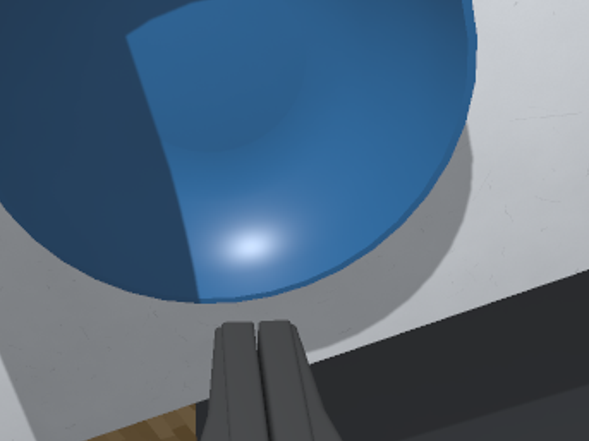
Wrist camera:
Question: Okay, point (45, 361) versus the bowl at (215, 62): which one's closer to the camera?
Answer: bowl at (215, 62)

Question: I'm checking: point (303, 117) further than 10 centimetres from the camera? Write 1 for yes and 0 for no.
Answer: 1

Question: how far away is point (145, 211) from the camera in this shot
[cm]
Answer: 28.3

